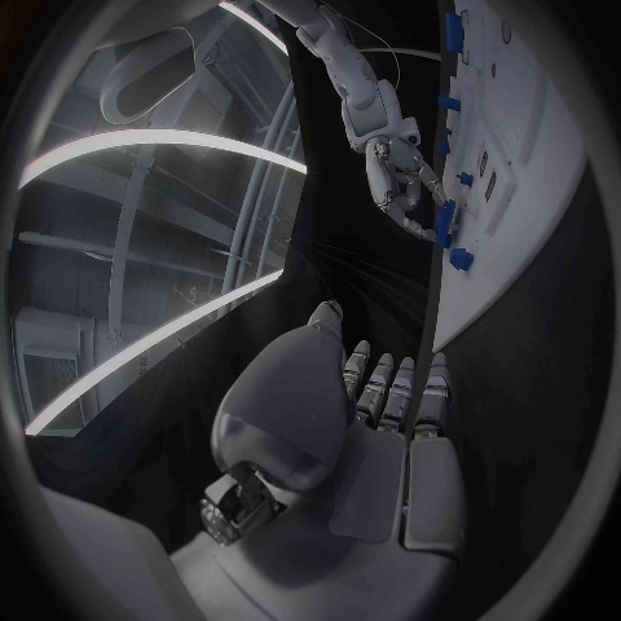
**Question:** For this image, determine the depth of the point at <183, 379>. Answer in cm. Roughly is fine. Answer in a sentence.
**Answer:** The depth is 65cm.

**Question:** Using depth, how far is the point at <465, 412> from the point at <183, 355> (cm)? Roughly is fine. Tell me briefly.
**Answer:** About 105cm, straight-line.

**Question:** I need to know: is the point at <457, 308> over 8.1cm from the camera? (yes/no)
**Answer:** yes

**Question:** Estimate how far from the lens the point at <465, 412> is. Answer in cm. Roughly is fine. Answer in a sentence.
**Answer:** It's roughly 9cm from the lens.

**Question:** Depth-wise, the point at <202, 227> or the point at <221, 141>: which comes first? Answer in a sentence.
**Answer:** The point at <221, 141> is nearer.

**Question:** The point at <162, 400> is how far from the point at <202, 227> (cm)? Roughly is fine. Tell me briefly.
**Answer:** Around 200cm.

